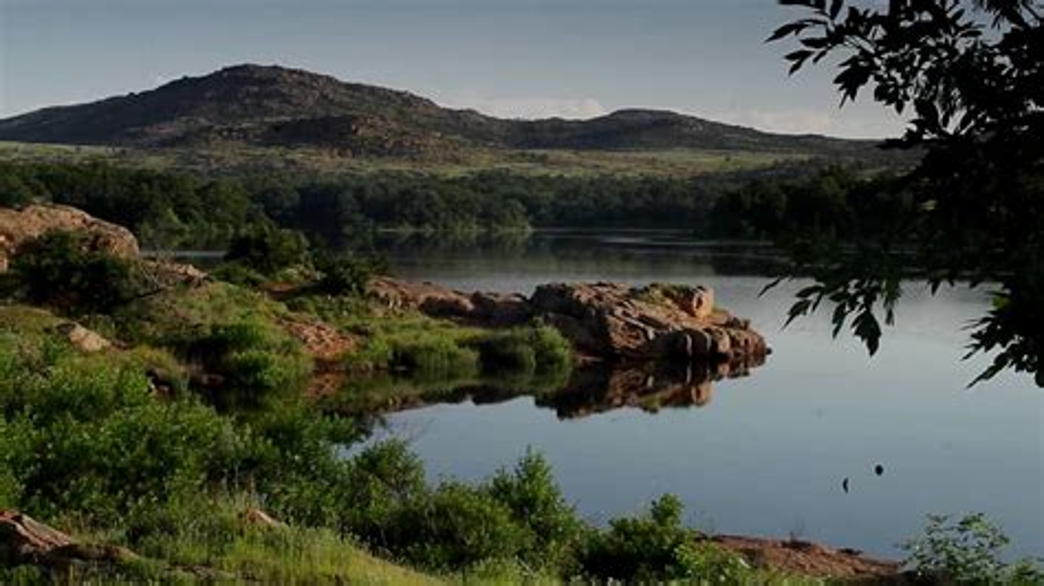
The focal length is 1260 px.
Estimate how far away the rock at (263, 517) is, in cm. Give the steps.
Opposite edges: (242, 514), (284, 524)
True size ≈ 34.1 cm
Apparent size = √((284 − 242)² + (524 − 514)²) = 43 px
Distance from the camera = focal length × true size ÷ apparent size = 1260 × 34.1 ÷ 43 = 999.2 cm
